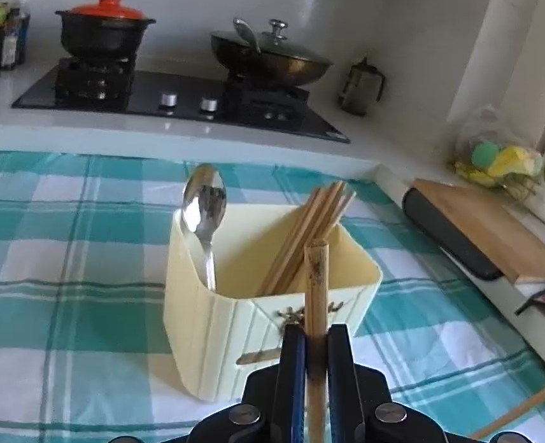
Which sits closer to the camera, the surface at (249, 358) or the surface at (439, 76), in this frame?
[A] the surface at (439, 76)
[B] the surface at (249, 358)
B

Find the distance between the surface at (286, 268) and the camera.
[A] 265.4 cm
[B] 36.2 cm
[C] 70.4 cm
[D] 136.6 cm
B

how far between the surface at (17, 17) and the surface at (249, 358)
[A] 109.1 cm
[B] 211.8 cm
A

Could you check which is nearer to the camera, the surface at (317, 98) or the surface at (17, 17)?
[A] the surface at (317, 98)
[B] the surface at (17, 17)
B

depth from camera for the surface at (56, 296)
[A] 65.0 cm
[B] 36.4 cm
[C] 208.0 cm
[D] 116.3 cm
B

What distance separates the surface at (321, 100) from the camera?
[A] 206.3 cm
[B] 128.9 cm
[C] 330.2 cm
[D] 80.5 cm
B

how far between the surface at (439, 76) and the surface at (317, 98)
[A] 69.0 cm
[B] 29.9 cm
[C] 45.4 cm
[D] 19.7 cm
C

